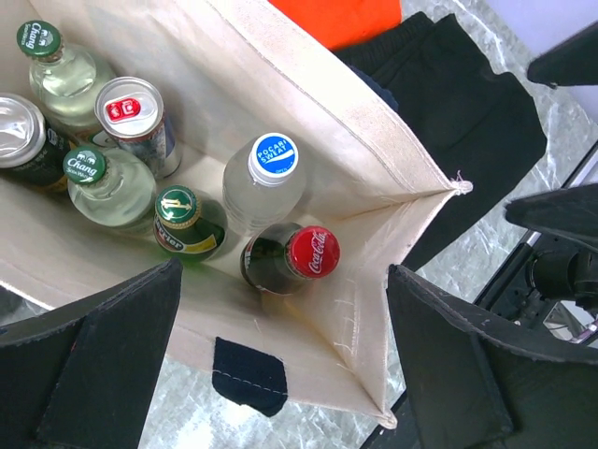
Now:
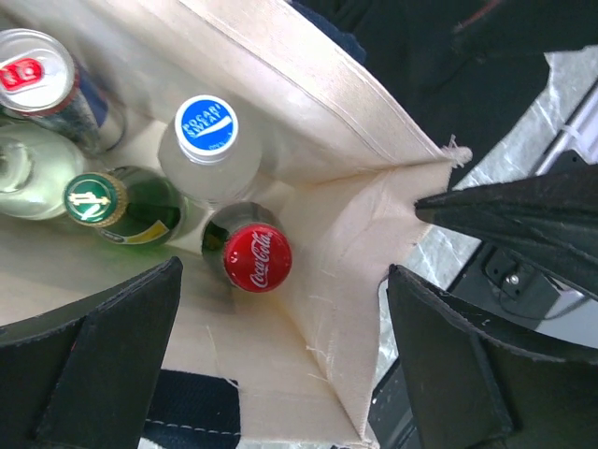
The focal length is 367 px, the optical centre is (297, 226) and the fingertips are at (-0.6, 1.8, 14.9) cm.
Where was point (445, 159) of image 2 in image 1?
[451, 188]
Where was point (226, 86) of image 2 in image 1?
[284, 125]
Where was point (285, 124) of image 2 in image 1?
[327, 158]
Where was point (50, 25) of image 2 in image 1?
[144, 74]
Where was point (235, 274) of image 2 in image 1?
[297, 262]
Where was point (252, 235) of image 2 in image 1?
[312, 233]
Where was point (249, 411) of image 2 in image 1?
[292, 381]
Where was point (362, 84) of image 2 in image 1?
[394, 126]
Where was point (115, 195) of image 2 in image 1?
[195, 204]
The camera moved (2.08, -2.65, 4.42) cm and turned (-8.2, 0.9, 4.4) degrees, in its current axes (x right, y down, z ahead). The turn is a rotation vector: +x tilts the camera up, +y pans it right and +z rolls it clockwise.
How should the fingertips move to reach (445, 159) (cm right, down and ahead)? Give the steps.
Match in image 1: (451, 188)
Lens distortion: small
With the camera's turn undone = (451, 188) rotated by (8.2, -0.9, -4.4) degrees = (443, 122)
Shift in y = 122 - 159 = -37 px
Pixels from centre = 122 - 226 = -104 px
Depth = (focal length * move down - pixels from centre * move ahead) / shift = (367 * (-2.65) - (-104) * 4.42) / (-37) = (-972.55 - (-459.68)) / (-37) = -512.87 / (-37) = 13.9 cm
Right of the camera = (x - centre x) * depth / focal length = (445 - 297) * 13.9 / 367 = 5.6 cm
Down from the camera = (y - centre y) * depth / focal length = (159 - 226) * 13.9 / 367 = -2.5 cm
Offset = (right, down, depth) - fingertips = (5.6, -2.5, 13.9) - (-0.6, 1.8, 14.9) = (6.2, -4.3, -1.0) cm
Between the fingers? no
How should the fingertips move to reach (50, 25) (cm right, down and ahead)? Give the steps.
Match in image 1: (144, 74)
Lens distortion: small
With the camera's turn undone = (144, 74) rotated by (8.2, -0.9, -4.4) degrees = (112, 21)
Shift in x = 112 - 50 = 62 px
Pixels from centre = 112 - 297 = -185 px
Depth = (focal length * move right - pixels from centre * move ahead) / shift = (367 * 2.08 - (-185) * 4.42) / 62 = (763.36 - (-817.7)) / 62 = 1581.06 / 62 = 25.5 cm
Right of the camera: about -17.4 cm
Down from the camera: about -14.2 cm
Offset = (right, down, depth) - fingertips = (-17.4, -14.2, 25.5) - (-0.6, 1.8, 14.9) = (-16.8, -16.0, 10.6) cm
Between the fingers? no
